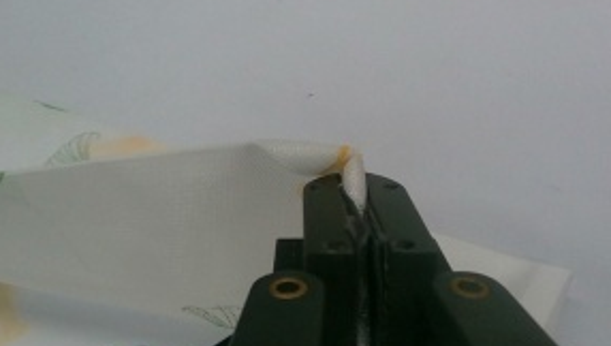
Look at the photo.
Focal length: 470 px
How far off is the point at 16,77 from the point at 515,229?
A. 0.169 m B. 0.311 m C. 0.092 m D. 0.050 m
B
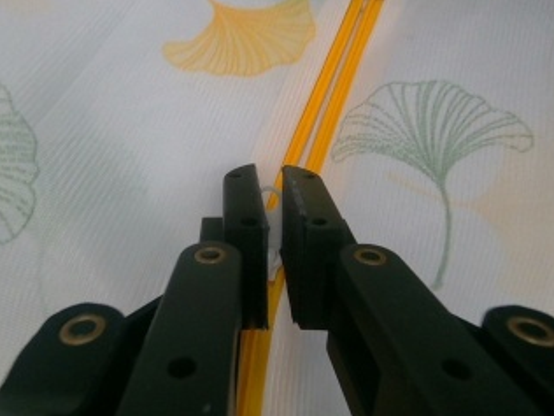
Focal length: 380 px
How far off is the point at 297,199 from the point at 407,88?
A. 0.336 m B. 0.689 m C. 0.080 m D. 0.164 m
C
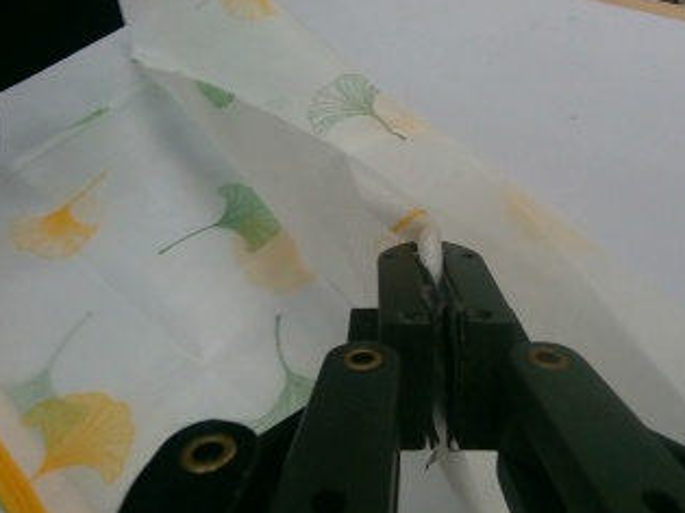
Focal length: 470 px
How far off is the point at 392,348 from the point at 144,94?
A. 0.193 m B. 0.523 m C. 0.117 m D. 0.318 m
D
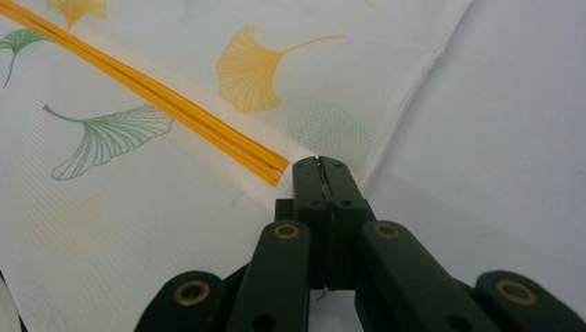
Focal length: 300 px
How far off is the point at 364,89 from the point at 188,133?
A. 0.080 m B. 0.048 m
A
